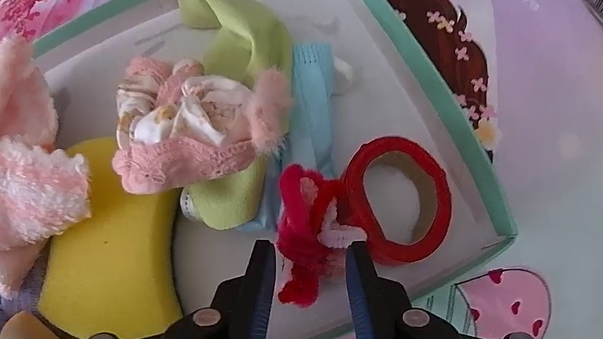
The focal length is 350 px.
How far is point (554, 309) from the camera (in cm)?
14.2
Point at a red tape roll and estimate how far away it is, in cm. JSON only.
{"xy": [401, 153], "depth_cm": 16.2}
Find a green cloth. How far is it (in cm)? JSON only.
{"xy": [254, 41], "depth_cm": 14.0}
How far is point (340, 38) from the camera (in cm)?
21.0
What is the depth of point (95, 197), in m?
0.141
